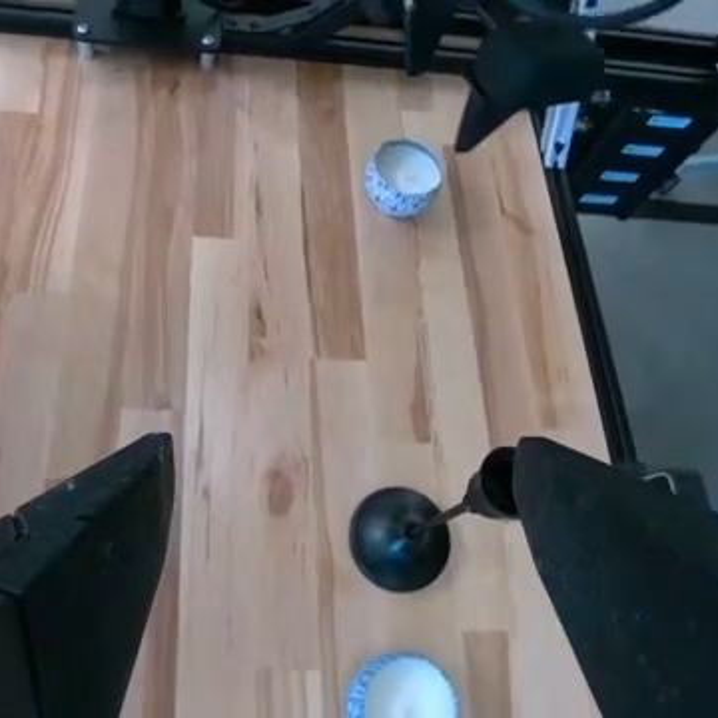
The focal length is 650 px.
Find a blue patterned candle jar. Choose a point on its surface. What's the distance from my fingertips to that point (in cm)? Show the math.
Where the fingertips would meet: pixel (349, 478), depth: about 11.0 cm
Blue patterned candle jar: pixel (401, 170), depth: about 53.3 cm
Forward = object depth - fingertip depth = 53.3 - 11.0 = 42.3 cm
Right of the fingertips: about 8.3 cm
Down from the fingertips: about -18.0 cm
Total distance = sqrt(forward^2 + right^2 + down^2) = sqrt(42.3^2 + 8.3^2 + (-18.0)^2) = 46.7 cm
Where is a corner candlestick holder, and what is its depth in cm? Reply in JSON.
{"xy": [397, 537], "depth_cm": 41.8}
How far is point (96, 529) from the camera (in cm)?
7.4
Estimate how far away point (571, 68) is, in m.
0.34
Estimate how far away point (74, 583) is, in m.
0.07
